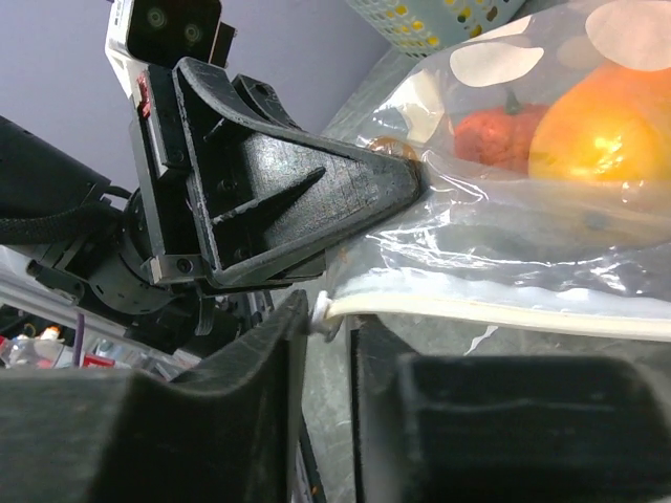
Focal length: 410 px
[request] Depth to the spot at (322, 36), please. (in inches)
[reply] About 25.6 inches.
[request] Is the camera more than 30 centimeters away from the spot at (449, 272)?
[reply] No.
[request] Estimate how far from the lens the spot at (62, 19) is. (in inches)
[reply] About 21.3 inches.
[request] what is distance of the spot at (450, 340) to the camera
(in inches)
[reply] About 11.1 inches.
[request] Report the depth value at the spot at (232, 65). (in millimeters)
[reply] About 633 millimeters.
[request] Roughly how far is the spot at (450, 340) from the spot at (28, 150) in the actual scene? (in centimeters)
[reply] About 26.4 centimeters.
